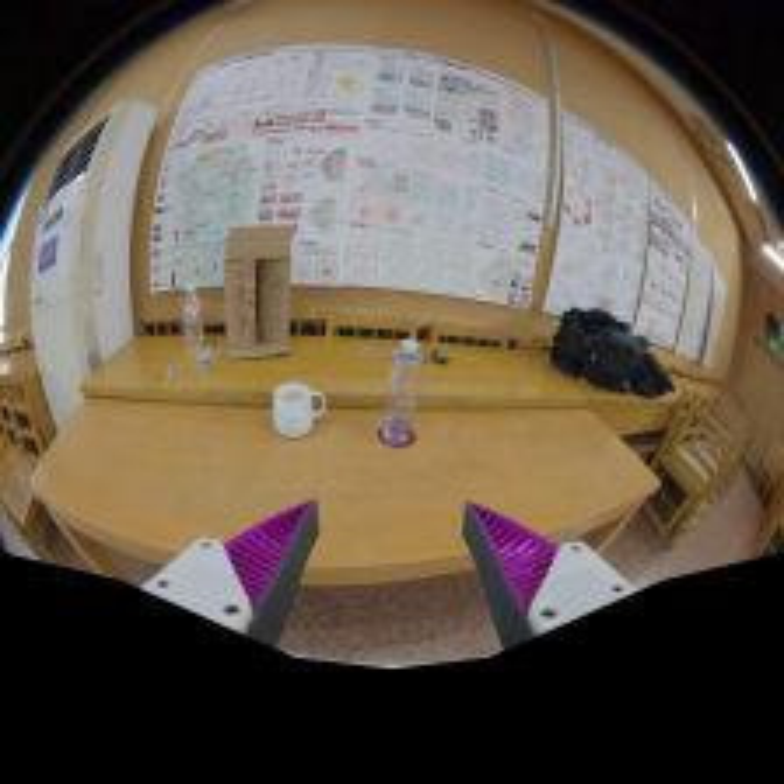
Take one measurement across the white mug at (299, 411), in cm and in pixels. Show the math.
True size ≈ 11.1 cm
Edges: (299, 386), (299, 435)
Size in pixels = 435 − 386 = 49 px
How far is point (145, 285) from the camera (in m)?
0.904
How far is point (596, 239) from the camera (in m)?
1.145
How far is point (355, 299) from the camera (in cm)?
114.1
